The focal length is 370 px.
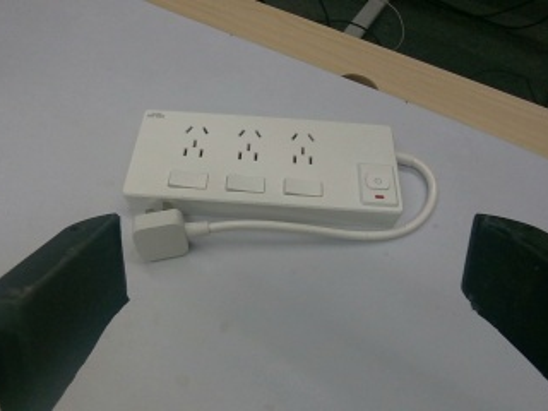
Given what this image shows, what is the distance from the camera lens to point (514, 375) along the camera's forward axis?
0.824 ft

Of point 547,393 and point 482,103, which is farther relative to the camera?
point 482,103

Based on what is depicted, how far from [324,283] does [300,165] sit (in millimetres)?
93

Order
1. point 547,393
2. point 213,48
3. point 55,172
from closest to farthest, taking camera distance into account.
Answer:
point 547,393 → point 55,172 → point 213,48

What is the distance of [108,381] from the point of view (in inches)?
9.13

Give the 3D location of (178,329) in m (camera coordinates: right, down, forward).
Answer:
(-0.065, 0.085, 0.251)

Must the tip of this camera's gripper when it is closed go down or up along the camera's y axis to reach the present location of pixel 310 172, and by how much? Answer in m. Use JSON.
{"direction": "up", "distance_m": 0.034}

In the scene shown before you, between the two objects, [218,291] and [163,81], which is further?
[163,81]

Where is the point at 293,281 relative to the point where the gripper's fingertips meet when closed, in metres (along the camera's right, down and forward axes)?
(0.010, 0.048, 0.161)

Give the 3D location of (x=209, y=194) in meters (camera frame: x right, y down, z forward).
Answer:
(-0.048, -0.008, 0.277)

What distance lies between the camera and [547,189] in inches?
12.92

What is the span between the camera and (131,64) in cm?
37.7

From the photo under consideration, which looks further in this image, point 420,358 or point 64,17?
point 64,17

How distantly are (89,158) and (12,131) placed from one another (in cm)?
8.2

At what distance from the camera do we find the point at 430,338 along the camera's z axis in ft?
0.853

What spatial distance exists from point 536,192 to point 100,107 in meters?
0.399

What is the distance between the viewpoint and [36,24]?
0.398 m

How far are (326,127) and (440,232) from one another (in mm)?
125

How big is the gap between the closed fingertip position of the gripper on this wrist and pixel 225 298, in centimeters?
16.7

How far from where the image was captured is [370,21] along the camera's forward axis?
4.663 ft

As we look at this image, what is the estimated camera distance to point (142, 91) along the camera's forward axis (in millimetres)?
359

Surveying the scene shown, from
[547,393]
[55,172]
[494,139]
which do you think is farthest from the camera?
[494,139]

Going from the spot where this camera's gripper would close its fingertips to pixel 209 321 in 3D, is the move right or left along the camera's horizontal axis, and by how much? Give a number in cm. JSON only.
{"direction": "left", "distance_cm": 4.9}

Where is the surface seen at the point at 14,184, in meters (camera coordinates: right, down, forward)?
(-0.216, -0.018, 0.298)

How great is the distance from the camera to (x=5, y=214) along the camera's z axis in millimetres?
284

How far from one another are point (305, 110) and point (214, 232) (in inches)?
6.24

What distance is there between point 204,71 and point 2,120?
0.640ft
